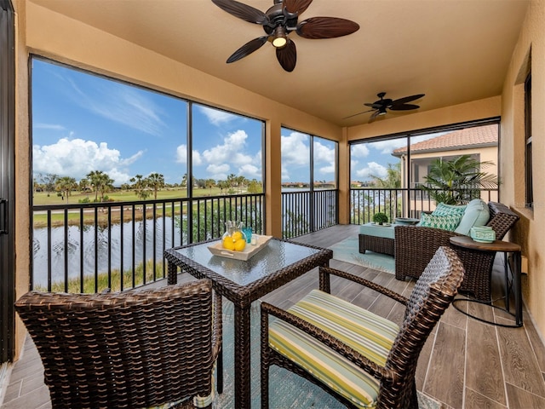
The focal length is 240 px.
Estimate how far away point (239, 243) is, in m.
1.607
